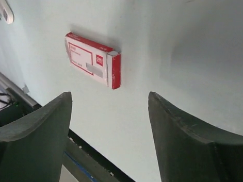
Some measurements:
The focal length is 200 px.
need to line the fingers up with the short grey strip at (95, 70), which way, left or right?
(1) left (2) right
(1) left

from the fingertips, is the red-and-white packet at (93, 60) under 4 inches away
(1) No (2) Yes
(2) Yes

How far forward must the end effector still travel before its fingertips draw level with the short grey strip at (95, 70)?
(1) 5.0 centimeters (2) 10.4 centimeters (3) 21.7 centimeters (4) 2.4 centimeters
(1) 5.0 centimeters

